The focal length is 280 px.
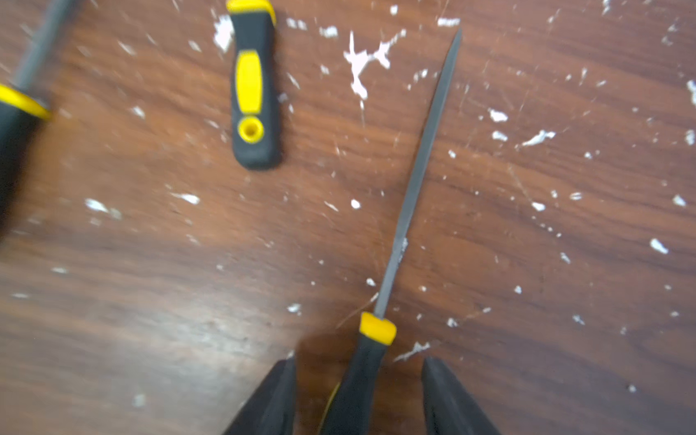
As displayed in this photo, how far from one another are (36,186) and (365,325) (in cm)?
13.8

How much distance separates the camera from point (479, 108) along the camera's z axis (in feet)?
0.389

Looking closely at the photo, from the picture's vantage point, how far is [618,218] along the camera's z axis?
11.5 centimetres

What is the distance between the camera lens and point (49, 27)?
114 millimetres

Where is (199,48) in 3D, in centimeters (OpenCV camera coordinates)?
(-6.3, -6.7, 11.6)

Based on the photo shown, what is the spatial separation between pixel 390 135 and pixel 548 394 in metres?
0.110

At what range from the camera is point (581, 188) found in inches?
4.57

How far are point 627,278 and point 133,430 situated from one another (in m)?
0.194

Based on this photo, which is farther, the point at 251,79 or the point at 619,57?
the point at 619,57

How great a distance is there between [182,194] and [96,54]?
0.227ft

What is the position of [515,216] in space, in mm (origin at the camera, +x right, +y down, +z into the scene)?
(67, -1, 113)

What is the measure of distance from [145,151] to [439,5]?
0.138 meters

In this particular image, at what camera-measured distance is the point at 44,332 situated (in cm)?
9.9

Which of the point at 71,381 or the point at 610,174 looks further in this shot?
the point at 610,174

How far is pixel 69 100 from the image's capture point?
0.363ft

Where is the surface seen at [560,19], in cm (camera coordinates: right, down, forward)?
(9.5, -8.2, 12.6)

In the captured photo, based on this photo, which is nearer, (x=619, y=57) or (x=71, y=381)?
(x=71, y=381)

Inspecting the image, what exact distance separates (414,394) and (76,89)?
0.176m

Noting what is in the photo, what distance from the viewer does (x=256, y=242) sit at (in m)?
0.107

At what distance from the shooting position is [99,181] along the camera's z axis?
107mm

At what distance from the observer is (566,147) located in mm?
118
